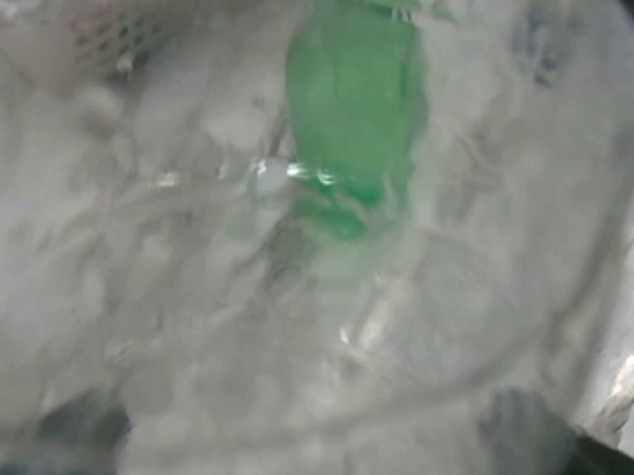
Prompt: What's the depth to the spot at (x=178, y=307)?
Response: 32.5 cm.

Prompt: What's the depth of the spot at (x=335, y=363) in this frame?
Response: I'd estimate 30.6 cm.

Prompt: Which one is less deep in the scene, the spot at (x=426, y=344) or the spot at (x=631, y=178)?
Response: The spot at (x=426, y=344) sits closer.

